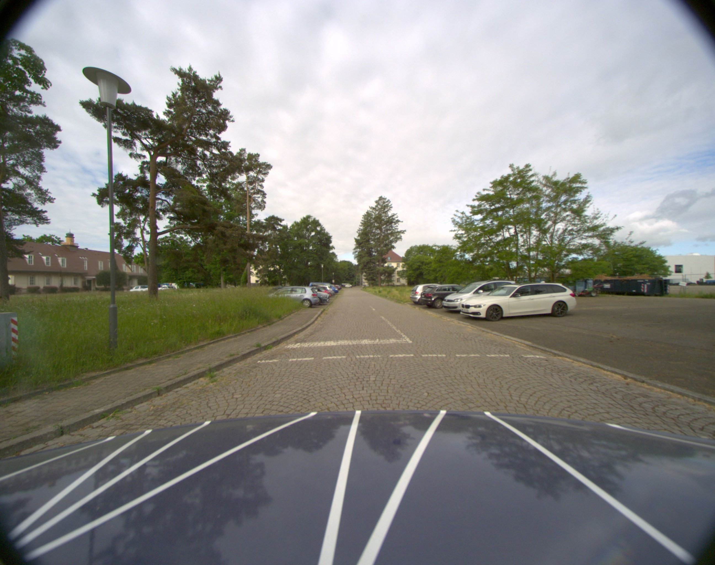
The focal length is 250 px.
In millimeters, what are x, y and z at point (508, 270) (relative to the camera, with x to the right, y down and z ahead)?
(12031, -1199, 20168)

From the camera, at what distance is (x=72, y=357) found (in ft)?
14.3

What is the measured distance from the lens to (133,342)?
5.33 metres

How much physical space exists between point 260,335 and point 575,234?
22.4 metres

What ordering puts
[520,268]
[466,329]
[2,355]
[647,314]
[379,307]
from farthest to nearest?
[520,268] → [379,307] → [647,314] → [466,329] → [2,355]

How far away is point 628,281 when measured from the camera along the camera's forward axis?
2366 cm

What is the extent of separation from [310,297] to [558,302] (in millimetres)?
13098

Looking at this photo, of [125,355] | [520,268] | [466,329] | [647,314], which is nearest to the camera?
[125,355]

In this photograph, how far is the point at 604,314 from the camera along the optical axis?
1103 cm

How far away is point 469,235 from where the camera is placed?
1919 cm

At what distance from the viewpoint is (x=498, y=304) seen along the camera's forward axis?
9.92 m

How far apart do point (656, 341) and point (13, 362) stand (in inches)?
520

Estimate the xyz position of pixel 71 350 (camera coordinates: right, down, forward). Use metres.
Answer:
(-4.96, 1.12, 4.34)

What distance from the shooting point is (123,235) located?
5300 centimetres

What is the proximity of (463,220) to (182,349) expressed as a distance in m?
22.1

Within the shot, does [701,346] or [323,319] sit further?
[323,319]

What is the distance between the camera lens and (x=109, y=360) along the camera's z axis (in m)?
4.63

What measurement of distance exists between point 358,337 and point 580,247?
2028 cm

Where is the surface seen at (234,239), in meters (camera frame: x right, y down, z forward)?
(-7.74, -2.88, 15.63)

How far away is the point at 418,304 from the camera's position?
1937 centimetres

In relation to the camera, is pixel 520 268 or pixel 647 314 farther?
pixel 520 268

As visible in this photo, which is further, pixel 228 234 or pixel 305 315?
pixel 228 234

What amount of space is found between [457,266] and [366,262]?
197 feet
